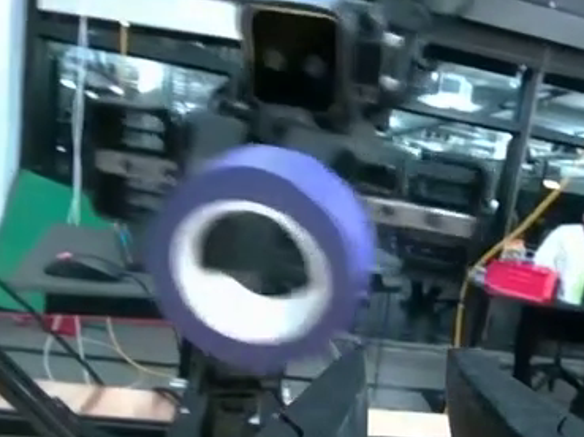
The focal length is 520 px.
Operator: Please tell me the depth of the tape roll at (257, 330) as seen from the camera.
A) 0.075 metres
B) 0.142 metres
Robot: B
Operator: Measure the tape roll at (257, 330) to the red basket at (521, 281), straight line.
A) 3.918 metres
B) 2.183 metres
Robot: B
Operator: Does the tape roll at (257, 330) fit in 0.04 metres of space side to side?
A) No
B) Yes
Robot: A
